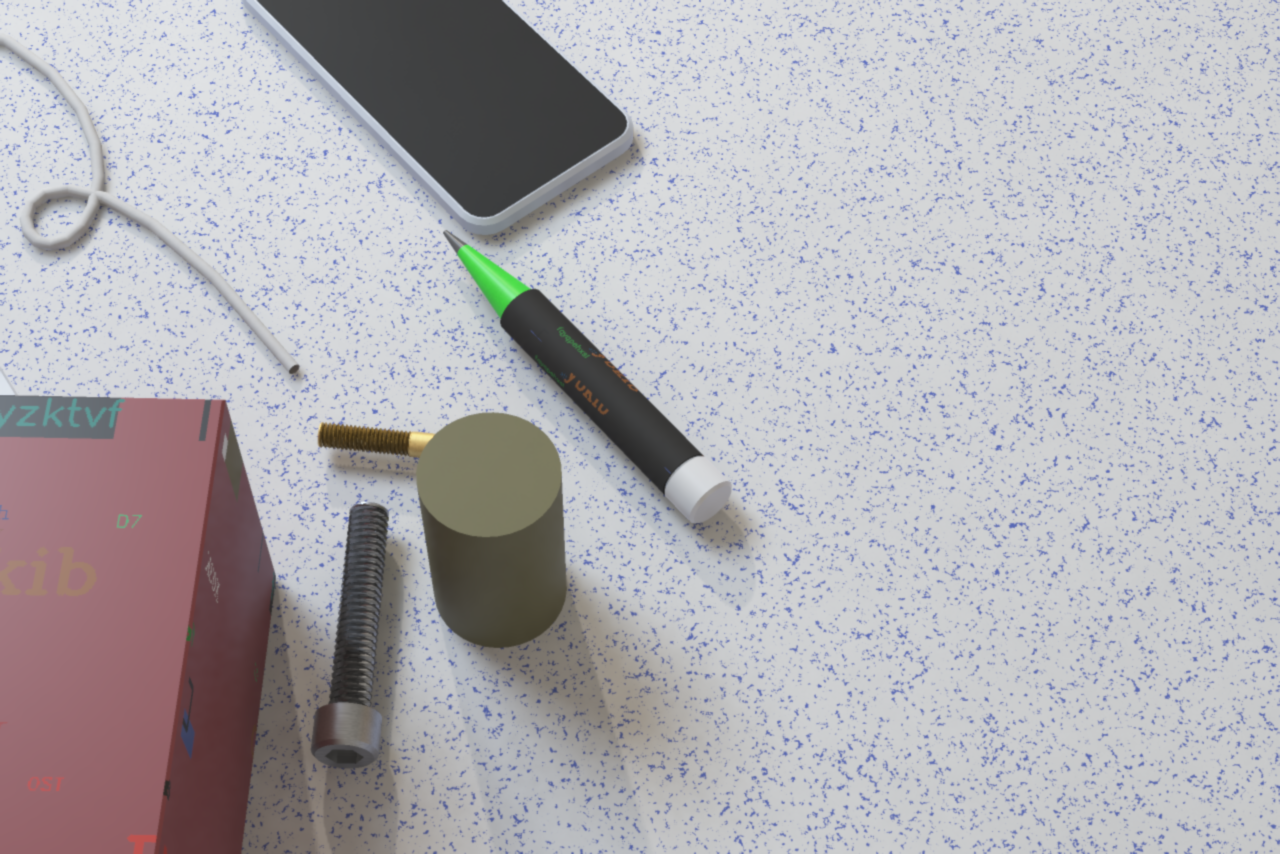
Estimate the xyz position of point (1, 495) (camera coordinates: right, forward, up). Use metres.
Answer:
(-0.157, 0.523, -0.017)

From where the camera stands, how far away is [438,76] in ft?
2.339

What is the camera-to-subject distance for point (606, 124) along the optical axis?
0.702 metres

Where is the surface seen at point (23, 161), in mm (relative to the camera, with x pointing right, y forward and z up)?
(-204, 702, 88)

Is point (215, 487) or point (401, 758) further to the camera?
point (401, 758)

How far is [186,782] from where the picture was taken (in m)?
0.502

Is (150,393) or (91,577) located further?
(150,393)

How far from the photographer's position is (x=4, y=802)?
18.89 inches

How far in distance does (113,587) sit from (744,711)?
184 mm

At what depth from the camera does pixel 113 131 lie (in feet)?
2.328

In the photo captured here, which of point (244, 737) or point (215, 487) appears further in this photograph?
point (244, 737)

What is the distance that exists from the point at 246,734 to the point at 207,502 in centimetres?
8.5

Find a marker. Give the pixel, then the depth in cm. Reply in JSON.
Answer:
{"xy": [600, 389], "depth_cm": 63.7}

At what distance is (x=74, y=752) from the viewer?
0.486 metres

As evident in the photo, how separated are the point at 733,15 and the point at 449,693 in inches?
10.77

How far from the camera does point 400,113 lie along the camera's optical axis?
70.4cm

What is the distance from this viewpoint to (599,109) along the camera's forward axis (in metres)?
0.706

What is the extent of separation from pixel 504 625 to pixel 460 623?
0.014 metres
